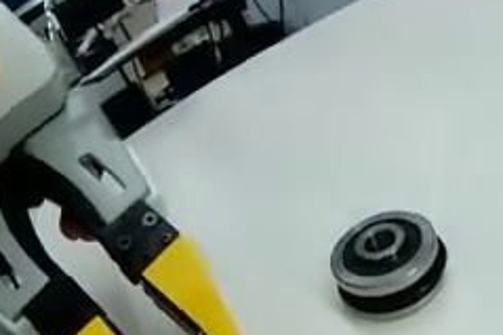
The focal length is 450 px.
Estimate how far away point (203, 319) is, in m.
0.142
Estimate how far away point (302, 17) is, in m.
2.322
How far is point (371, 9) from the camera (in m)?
0.590
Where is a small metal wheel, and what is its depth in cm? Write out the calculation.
Pixel: (388, 262)
Opposite edges: (339, 290), (439, 240)
Span in pixels = sqrt((439 - 339)**2 + (290 - 240)**2) = 112 px
Real span ~ 4.0 cm
Depth = focal length * real span / span in pixels = 450 * 4.0 / 112 = 16.1 cm
